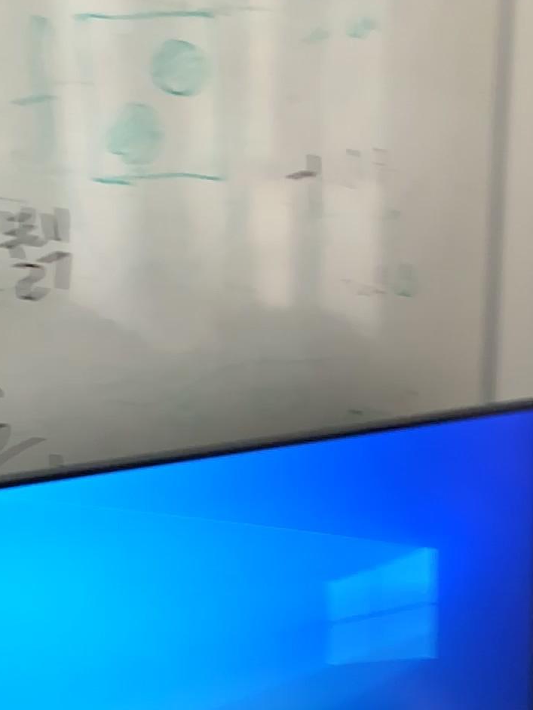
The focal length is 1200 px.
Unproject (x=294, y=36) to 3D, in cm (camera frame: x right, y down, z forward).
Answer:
(2, -28, 106)

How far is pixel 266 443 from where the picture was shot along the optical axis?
1108 mm

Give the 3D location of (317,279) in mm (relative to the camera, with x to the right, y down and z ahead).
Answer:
(47, -70, 1125)

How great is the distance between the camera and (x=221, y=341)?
1096 mm

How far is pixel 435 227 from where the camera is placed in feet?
3.83

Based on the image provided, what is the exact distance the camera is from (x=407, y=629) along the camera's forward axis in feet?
3.44

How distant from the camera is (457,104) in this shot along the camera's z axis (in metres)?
1.15

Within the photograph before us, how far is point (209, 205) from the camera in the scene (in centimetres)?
106

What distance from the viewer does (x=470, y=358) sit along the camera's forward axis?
4.01 feet

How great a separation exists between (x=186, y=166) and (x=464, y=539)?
406mm

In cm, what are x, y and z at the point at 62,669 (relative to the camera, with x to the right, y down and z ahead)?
(-16, 25, 92)

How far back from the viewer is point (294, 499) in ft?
3.21

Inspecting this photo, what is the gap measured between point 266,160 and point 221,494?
1.03ft

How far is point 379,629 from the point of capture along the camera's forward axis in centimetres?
104
